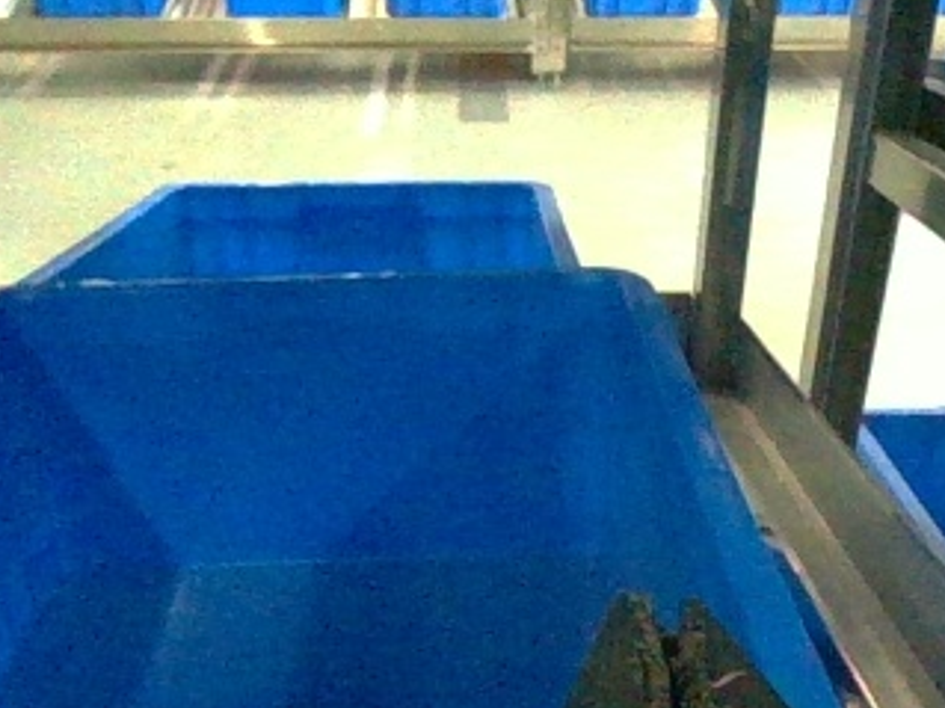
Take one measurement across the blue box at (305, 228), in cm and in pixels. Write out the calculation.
Physical size ≈ 33.6 cm
Opposite edges: (92, 235), (562, 221)
Size in the image = √((562 - 92)² + (235 - 221)²) = 470 px
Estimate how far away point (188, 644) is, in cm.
59.2
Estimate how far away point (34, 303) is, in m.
0.584
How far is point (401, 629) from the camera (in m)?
0.603
